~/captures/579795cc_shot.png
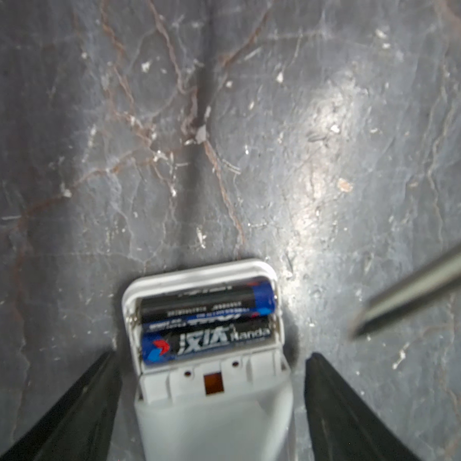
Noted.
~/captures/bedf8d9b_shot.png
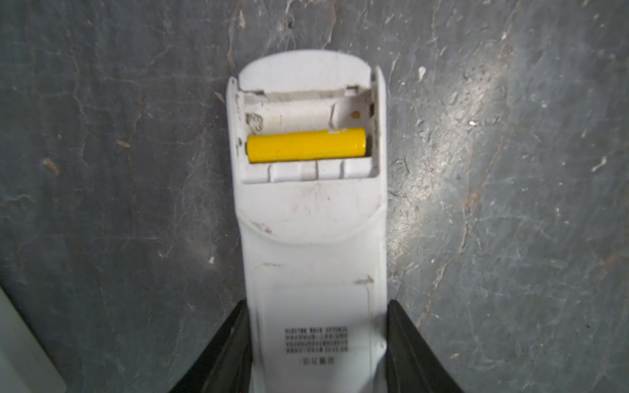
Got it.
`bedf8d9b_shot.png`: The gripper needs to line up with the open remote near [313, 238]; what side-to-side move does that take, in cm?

0.1 cm left

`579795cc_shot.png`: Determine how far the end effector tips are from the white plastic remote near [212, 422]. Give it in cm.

1.5 cm

